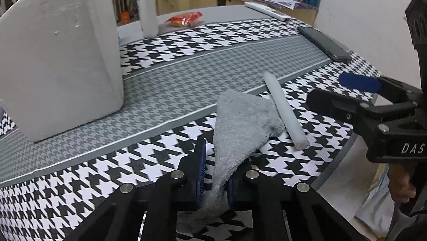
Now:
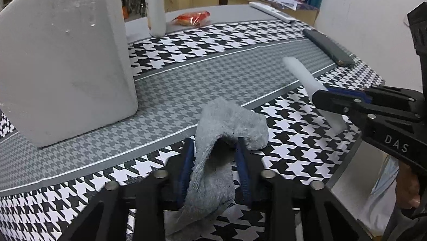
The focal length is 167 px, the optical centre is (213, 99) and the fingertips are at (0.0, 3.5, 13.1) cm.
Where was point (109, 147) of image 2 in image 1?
[95, 140]
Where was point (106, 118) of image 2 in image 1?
[93, 113]
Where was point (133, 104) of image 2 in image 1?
[115, 100]
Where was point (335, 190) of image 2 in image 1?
[324, 190]
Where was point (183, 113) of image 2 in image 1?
[164, 108]
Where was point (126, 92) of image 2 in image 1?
[109, 87]
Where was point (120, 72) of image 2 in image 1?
[102, 68]
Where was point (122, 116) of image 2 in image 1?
[107, 111]
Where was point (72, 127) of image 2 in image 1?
[63, 122]
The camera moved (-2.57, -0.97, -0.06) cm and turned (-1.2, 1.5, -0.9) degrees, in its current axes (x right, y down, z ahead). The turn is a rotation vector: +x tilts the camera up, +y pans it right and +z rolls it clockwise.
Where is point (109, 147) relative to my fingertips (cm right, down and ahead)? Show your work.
Match in image 1: (95, 140)
Lens distortion: too large to triangulate
Depth ≈ 13.9 cm
Right of the camera ≈ -10.5 cm
Down from the camera ≈ 4.9 cm
Offset = (right, down, depth) − fingertips = (-10.5, 4.9, 13.9) − (0.0, 3.5, 13.1) = (-10.5, 1.4, 0.8) cm
Would the fingertips close on that exact spot? no
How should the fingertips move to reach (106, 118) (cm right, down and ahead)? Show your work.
Match in image 1: (93, 113)
Lens distortion: too large to triangulate
Depth ≈ 14.8 cm
Right of the camera ≈ -11.3 cm
Down from the camera ≈ 2.0 cm
Offset = (right, down, depth) − fingertips = (-11.3, 2.0, 14.8) − (0.0, 3.5, 13.1) = (-11.3, -1.5, 1.7) cm
Would the fingertips close on that exact spot? no
